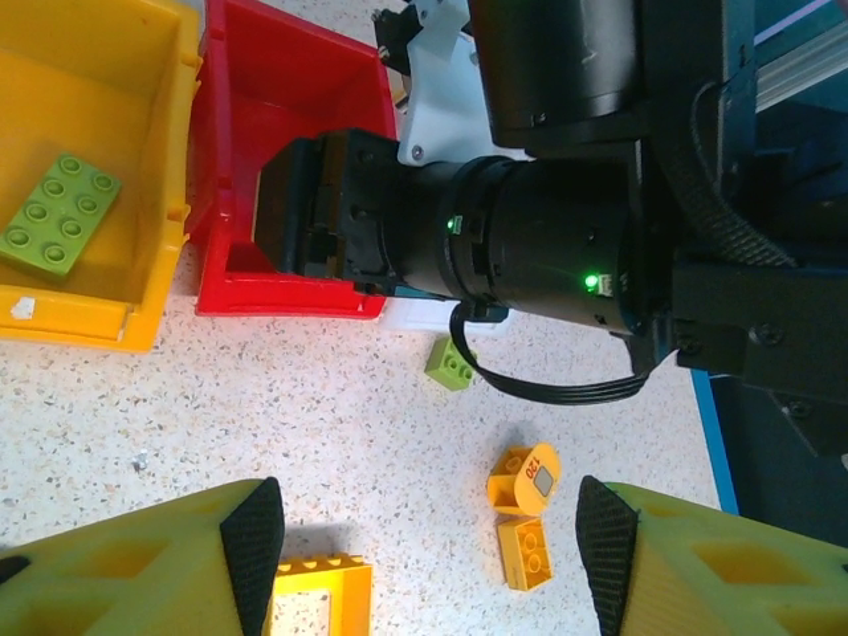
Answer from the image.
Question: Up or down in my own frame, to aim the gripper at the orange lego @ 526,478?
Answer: You'd move down.

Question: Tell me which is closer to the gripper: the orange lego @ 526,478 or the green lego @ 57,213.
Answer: Closest is the green lego.

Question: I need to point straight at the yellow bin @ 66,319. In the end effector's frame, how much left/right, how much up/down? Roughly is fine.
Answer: You'd move 17 cm to the left and 4 cm down.

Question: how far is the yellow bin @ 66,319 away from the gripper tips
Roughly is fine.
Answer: Around 22 cm to the yellow bin @ 66,319.

